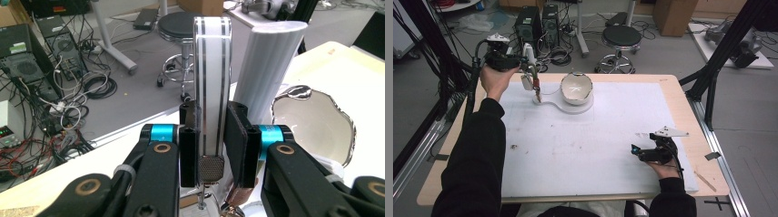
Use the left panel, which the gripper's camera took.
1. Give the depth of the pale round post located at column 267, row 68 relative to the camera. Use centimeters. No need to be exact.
8
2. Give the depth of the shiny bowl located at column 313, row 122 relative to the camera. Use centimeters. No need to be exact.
30
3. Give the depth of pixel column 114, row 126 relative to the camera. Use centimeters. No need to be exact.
116
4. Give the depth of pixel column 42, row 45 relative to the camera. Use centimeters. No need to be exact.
147
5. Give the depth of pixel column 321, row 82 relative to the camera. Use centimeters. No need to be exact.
47
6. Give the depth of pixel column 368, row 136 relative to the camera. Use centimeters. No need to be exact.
36
